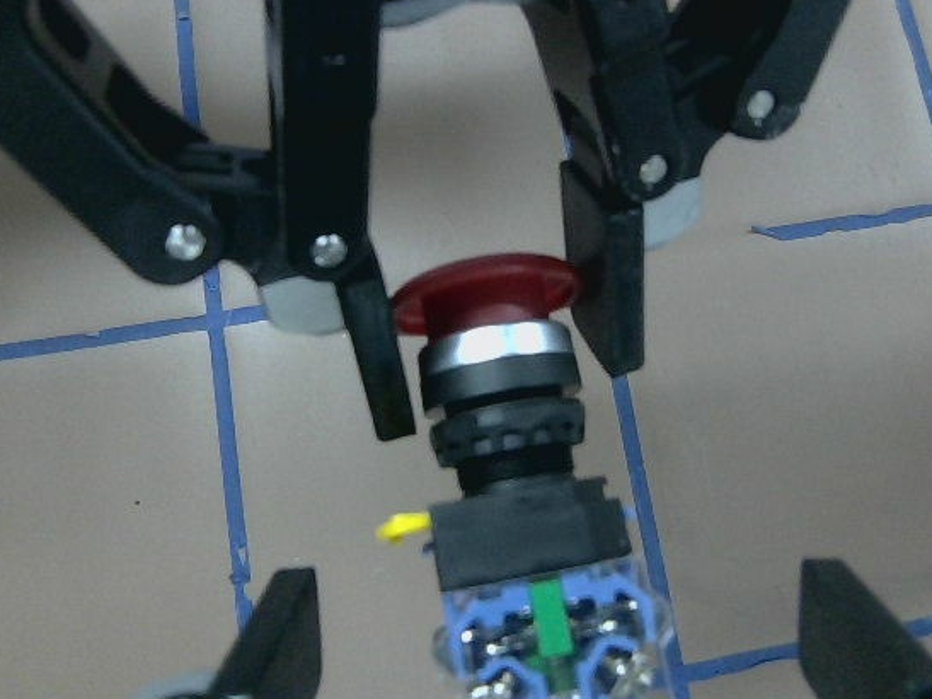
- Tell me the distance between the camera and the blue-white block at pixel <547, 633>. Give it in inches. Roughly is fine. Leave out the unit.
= 5
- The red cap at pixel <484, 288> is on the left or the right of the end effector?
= left
